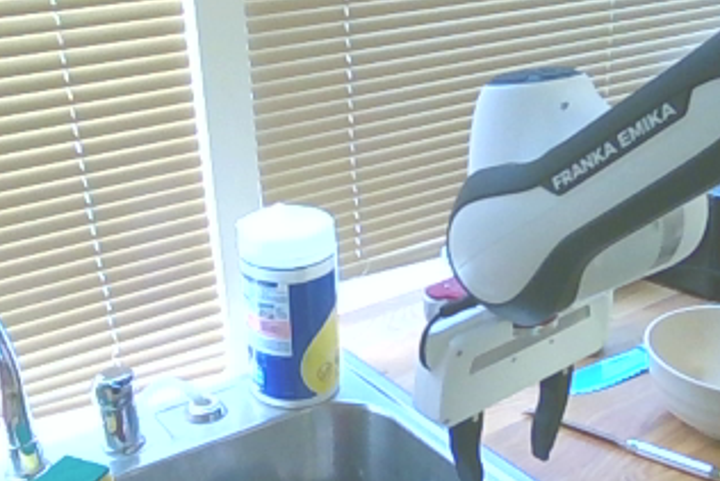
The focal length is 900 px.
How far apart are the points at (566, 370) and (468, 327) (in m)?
0.143
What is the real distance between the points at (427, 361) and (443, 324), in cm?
3.0
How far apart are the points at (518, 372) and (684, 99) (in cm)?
32.9
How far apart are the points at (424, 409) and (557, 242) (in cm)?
22.4
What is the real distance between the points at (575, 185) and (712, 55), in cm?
9.6
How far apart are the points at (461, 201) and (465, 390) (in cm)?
18.7
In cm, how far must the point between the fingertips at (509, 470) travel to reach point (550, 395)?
7.5
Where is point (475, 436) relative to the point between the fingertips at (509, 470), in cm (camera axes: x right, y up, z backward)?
-4.0, 4.1, 6.2
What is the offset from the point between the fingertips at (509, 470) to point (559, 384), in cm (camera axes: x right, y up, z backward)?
3.9, 7.7, 1.7
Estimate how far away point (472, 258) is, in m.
0.543
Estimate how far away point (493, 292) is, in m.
0.541
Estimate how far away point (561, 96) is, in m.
0.606
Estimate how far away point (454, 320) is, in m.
0.673
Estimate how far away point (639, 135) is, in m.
0.451
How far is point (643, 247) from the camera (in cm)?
55.3
